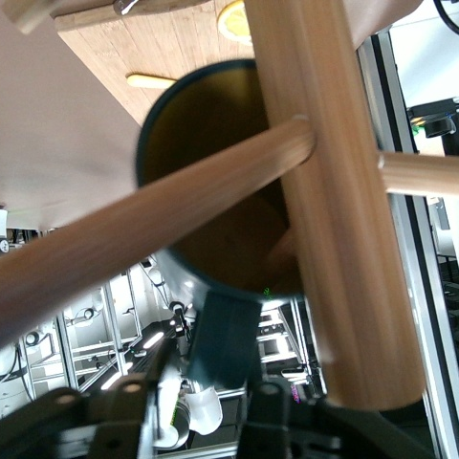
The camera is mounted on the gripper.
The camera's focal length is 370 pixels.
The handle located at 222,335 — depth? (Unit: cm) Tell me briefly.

Relative to the camera, the handle located at 222,335 sits at a depth of 10.6cm.

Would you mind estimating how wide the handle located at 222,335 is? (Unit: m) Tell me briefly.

In reality, the handle located at 222,335 is 0.019m wide.

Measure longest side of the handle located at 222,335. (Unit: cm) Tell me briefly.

The object referred to as the handle located at 222,335 is roughly 2.8cm long.

